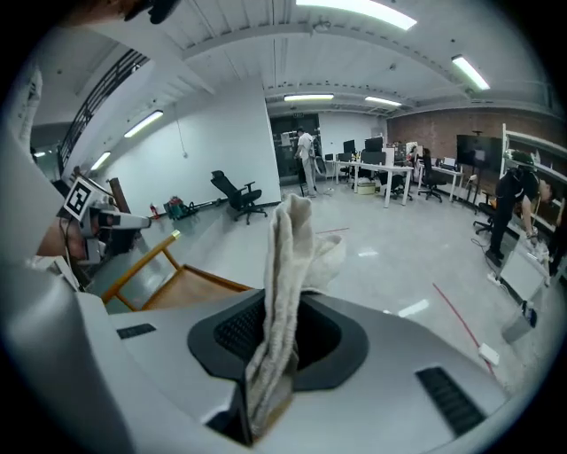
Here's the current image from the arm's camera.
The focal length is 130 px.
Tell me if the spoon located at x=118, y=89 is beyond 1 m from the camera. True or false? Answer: This image doesn't seem to have a spoon in it.
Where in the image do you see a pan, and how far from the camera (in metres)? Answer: I can't answer that: there isn't a pan in the photo.
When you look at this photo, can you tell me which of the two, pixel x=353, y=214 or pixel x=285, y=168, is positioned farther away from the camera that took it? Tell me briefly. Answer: Pixel x=285, y=168, by depth.
